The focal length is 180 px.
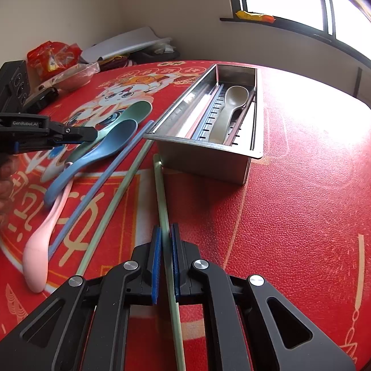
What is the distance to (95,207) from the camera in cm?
15.0

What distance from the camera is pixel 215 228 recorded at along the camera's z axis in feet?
0.421

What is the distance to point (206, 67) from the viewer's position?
416 millimetres

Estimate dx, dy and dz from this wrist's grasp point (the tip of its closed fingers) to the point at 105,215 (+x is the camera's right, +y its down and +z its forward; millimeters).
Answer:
(-54, -14, 10)

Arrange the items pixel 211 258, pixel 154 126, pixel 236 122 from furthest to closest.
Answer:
pixel 236 122 → pixel 154 126 → pixel 211 258

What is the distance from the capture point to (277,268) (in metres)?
0.103

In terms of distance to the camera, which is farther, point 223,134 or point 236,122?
point 236,122

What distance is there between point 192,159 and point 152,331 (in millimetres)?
136

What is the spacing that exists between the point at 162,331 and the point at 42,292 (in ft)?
0.365

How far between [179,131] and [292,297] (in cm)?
19.2

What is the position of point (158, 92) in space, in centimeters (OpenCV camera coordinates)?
(-4.9, -18.2, 31.0)

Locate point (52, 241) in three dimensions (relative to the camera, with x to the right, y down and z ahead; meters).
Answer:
(-0.126, 0.054, 0.127)

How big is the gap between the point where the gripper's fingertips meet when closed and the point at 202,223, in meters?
0.029

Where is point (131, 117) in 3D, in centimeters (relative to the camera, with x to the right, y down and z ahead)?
(-7.4, -9.6, 22.6)

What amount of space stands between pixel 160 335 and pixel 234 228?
92 mm

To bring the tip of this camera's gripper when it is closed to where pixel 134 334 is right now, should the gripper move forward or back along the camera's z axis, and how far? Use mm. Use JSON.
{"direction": "back", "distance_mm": 46}

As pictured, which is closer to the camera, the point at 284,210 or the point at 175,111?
the point at 284,210

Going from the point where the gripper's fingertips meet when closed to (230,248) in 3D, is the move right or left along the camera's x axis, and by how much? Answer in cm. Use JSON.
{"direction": "right", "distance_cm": 4.6}

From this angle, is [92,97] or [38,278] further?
[92,97]

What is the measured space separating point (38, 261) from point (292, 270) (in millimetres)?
202

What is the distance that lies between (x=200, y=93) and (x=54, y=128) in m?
0.203

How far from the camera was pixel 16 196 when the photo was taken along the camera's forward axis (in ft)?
0.571

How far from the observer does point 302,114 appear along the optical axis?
0.228 m

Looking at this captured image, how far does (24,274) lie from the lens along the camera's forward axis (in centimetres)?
9.1

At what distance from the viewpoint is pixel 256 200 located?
14.0 centimetres

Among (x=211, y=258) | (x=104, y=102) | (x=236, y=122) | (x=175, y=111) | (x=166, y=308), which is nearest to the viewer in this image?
(x=166, y=308)

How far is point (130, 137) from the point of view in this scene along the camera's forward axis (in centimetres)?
19.5
